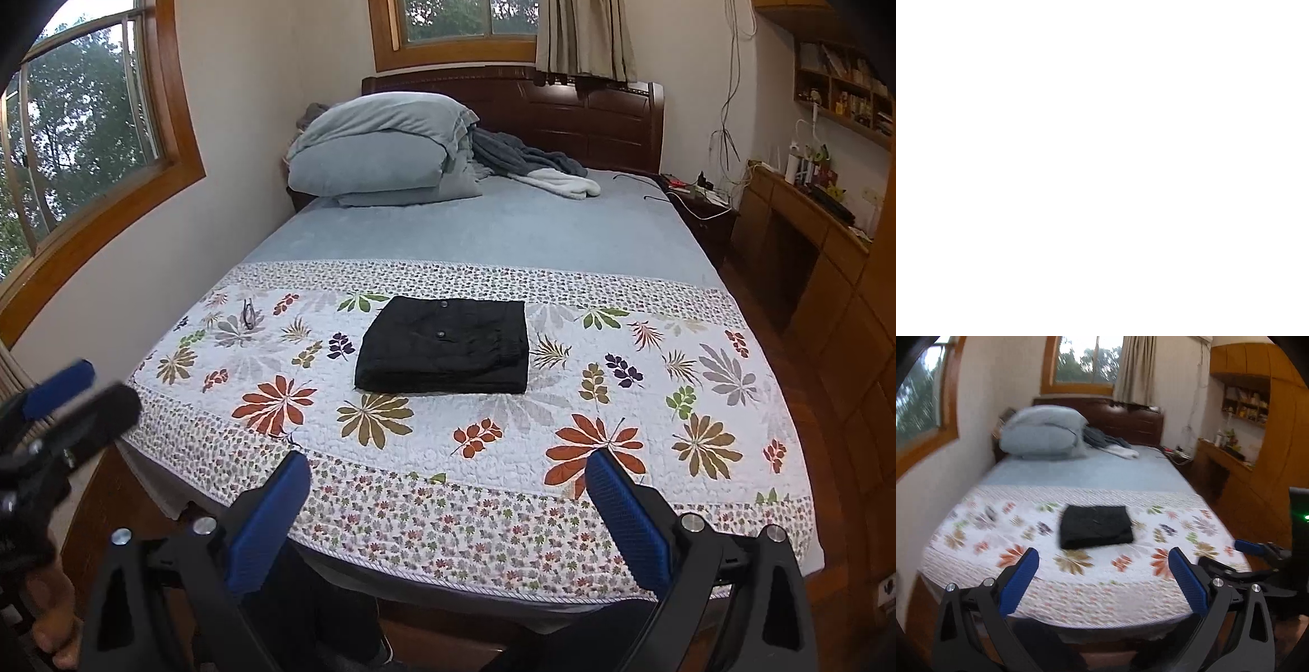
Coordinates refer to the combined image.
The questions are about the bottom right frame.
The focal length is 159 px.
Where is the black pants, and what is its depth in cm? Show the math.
Location: (1096, 526)
Edges: (1059, 527), (1131, 527)
Span in the image = 1131 − 1059 = 72 px
True span ≈ 31.5 cm
Distance from the camera = focal length × true span / span in the image = 159 × 31.5 / 72 = 69.6 cm
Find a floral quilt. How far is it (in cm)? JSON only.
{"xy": [981, 538], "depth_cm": 56.2}
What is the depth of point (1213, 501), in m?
1.97
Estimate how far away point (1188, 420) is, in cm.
192.4
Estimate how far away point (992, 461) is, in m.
1.74
